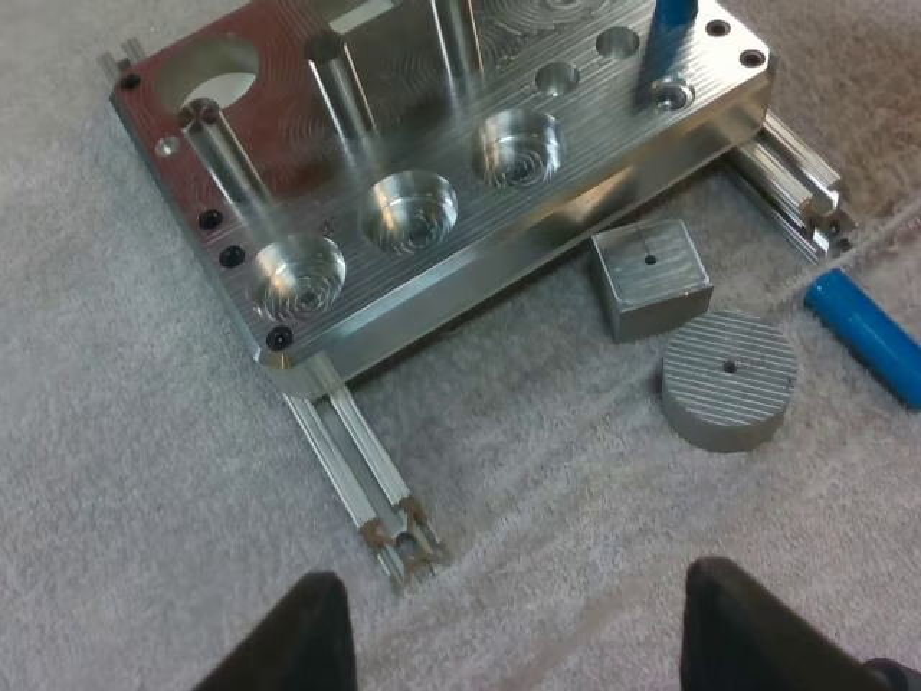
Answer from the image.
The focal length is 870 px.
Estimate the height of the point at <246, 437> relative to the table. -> 0.0 inches
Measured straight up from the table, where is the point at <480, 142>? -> 2.2 inches
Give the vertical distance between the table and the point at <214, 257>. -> 2.3 inches
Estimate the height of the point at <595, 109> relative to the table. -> 2.3 inches
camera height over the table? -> 13.3 inches
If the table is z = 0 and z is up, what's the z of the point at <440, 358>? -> 0.0 inches
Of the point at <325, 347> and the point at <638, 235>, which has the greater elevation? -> The point at <325, 347>
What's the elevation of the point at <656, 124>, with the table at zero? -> 2.3 inches
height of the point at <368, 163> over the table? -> 2.3 inches
